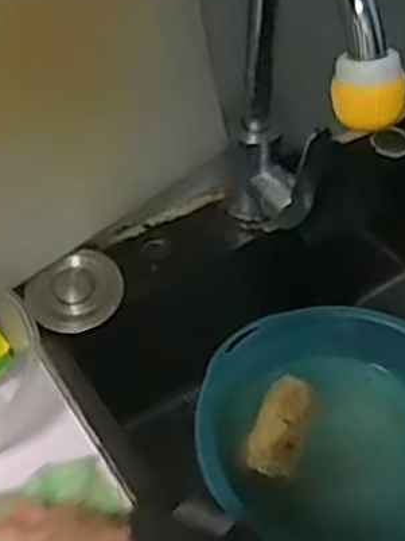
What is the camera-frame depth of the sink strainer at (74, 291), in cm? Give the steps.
Edge pixels: (34, 321), (119, 268)
Real span parallel to the image plane ≈ 8.6 cm
Apparent span = √((119 - 34)² + (321 - 268)²) = 100 px
Focal length ≈ 800 px
Distance = focal length · real span / apparent span = 800 · 8.6 / 100 = 68.8 cm
